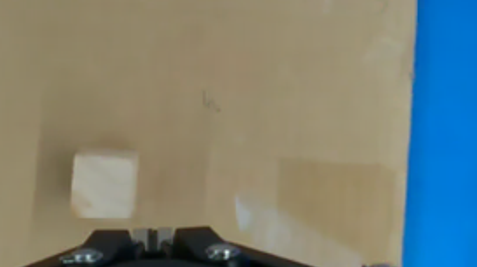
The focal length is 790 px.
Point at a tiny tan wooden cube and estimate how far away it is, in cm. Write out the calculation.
Pixel: (103, 184)
Edge pixels: (104, 150), (104, 219)
Apparent size = 219 − 150 = 69 px
Actual size ≈ 3.3 cm
Depth = focal length × actual size / apparent size = 790 × 3.3 / 69 = 37.8 cm
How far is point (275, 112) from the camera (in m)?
0.42
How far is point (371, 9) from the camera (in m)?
0.42
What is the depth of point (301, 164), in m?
0.42
